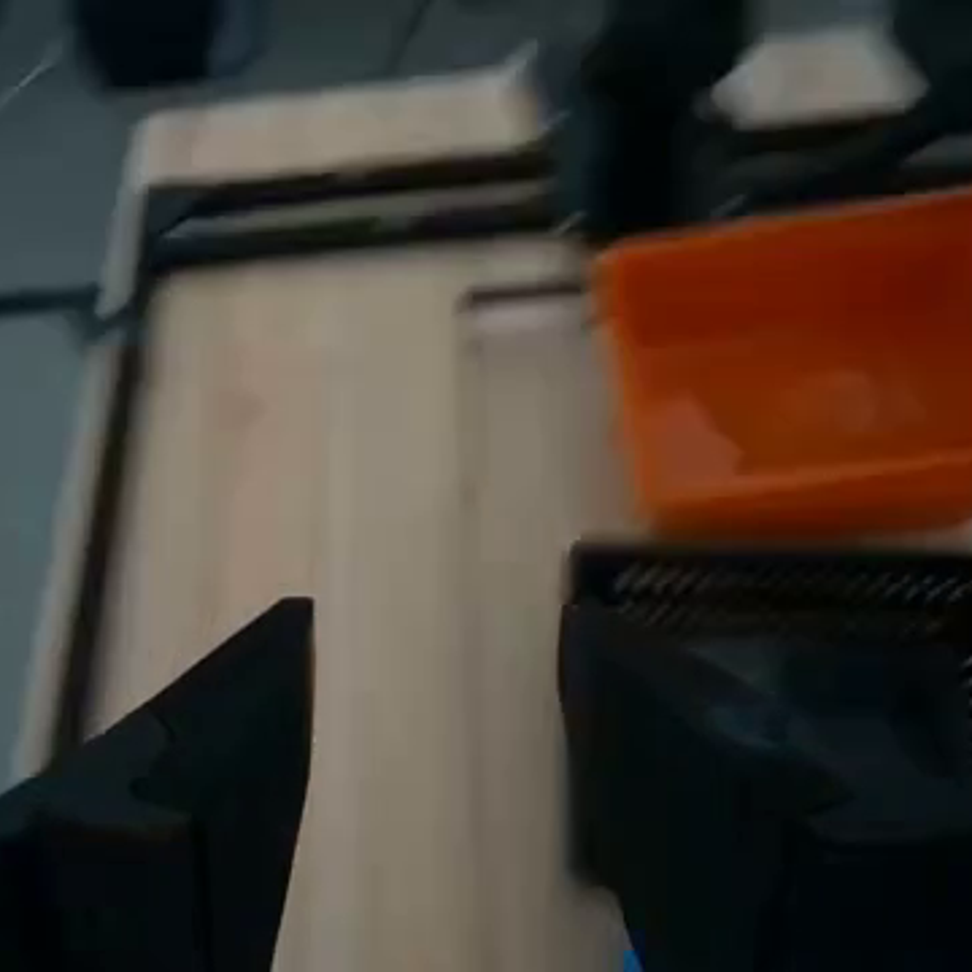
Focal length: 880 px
**Question:** Facing the lens head-on, would the orange basket at x=841, y=403 be off to your left or right? Return JSON.
**Answer:** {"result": "left"}

**Question:** Rotate the picture 90 degrees clockwise: which edge, top or bottom, is the black basket at x=943, y=598 now closer to? Return JSON.
**Answer:** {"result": "bottom"}

**Question:** If each half of the frame held a separate inventory, which half's inventory, right or left, would contain the black basket at x=943, y=598? Return JSON.
**Answer:** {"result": "right"}

**Question:** Which side of the frame, right or left, holds the orange basket at x=841, y=403? Return JSON.
**Answer:** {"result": "right"}

